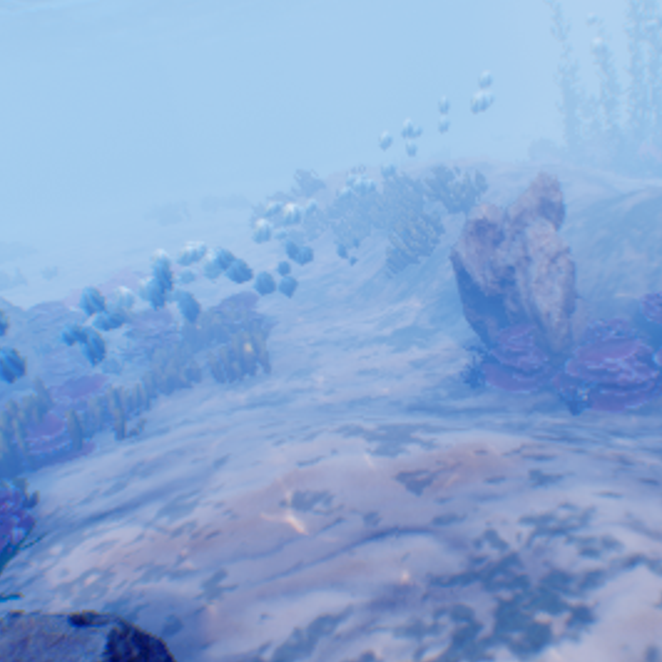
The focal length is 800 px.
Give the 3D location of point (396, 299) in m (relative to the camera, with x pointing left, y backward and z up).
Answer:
(-1.56, -17.86, 0.75)

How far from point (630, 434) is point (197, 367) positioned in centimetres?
897

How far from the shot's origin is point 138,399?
14.6 m

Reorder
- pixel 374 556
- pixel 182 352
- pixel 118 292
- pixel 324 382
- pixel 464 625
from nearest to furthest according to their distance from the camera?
pixel 464 625 → pixel 374 556 → pixel 324 382 → pixel 182 352 → pixel 118 292

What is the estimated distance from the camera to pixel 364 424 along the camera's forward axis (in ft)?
27.8

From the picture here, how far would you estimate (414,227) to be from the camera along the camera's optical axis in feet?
60.1

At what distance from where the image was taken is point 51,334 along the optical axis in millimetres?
18931

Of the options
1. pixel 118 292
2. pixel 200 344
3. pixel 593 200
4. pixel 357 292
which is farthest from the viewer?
pixel 118 292

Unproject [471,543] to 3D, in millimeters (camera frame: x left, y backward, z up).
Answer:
(-982, -5459, -1431)

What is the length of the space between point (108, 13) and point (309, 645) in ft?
173

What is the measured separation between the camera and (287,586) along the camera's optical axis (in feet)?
18.1

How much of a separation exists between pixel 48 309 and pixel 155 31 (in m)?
50.9

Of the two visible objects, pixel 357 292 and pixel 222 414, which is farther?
pixel 357 292

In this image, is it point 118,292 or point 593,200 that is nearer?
point 593,200

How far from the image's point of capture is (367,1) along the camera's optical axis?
69.4 metres

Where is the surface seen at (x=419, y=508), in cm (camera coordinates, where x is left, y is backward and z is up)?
(-69, -607, -132)

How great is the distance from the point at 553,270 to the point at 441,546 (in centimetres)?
690

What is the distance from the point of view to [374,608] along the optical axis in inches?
200

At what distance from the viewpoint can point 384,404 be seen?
11.8 m

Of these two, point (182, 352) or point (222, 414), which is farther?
point (182, 352)

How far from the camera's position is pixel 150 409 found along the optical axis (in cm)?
1468

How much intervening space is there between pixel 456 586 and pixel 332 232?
20827mm

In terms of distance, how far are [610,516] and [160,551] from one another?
3.50m
